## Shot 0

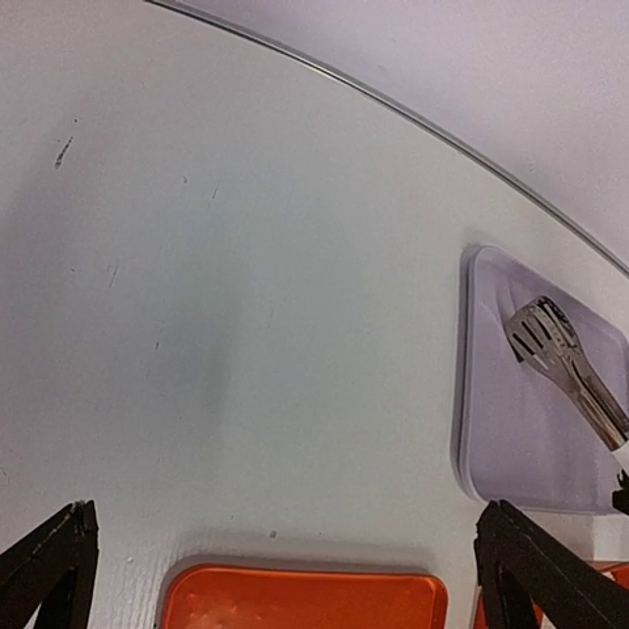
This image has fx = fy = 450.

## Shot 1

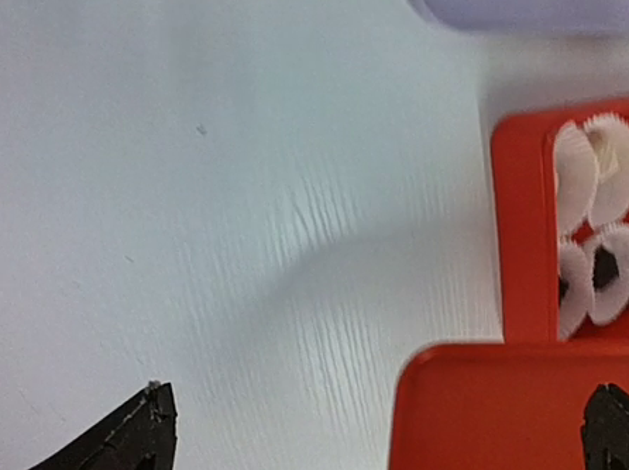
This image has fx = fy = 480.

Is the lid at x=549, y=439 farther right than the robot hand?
Yes

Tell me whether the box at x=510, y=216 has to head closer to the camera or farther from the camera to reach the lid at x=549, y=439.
Closer

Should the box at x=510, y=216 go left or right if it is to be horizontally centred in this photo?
Left

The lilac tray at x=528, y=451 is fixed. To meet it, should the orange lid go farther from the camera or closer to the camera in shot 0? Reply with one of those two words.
Farther

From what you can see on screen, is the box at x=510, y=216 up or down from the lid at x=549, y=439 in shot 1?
Up

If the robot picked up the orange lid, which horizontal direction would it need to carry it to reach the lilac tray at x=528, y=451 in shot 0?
Right

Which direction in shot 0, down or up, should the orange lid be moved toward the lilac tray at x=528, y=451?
Up

